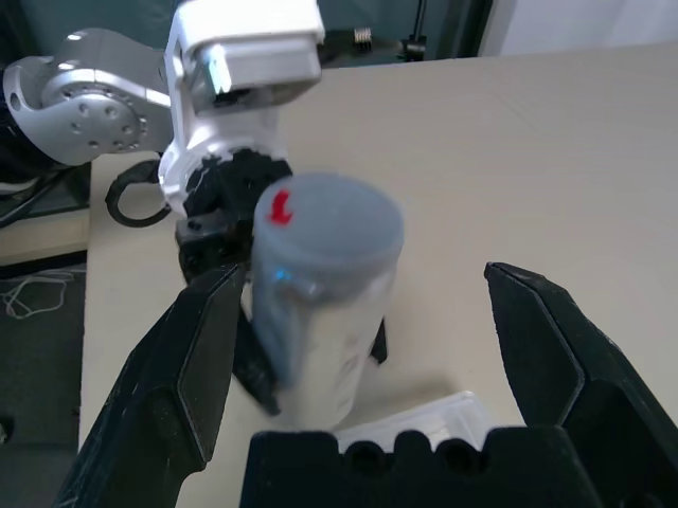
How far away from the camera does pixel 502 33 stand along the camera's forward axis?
5.107ft

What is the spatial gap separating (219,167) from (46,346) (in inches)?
50.94

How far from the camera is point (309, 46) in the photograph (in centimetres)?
17.6

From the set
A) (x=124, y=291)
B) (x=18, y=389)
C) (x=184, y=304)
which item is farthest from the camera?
(x=18, y=389)

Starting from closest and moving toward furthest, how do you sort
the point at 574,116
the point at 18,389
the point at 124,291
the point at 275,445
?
the point at 275,445 → the point at 124,291 → the point at 574,116 → the point at 18,389

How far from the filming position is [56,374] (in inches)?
44.82

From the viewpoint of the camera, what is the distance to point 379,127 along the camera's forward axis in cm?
55.9

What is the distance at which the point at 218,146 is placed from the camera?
0.214 m

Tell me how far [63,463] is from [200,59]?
1.595 ft

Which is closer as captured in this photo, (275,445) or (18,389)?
(275,445)

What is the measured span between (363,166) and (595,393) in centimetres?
43.8

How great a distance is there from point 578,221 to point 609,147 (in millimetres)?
184

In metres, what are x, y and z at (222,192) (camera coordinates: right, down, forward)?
(-0.051, -0.029, 0.196)

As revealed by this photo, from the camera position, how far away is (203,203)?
0.680ft

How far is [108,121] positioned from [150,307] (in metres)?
0.153

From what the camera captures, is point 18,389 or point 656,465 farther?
point 18,389

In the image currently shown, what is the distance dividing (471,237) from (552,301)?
0.333 metres

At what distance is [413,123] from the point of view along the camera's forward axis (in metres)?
0.573

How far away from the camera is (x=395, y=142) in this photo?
1.755 ft

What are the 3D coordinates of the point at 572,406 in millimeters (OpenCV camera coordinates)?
(45, 29, 78)

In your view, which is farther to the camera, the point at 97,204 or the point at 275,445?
the point at 97,204

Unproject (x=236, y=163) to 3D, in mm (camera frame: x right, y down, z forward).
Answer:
(-47, -45, 207)

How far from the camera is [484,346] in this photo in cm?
33.0
